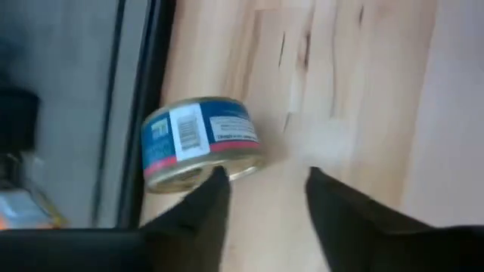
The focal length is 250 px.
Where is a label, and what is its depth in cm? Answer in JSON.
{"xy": [207, 127], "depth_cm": 14.1}
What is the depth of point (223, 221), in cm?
8.7
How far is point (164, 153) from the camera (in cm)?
14.0
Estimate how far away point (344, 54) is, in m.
0.179
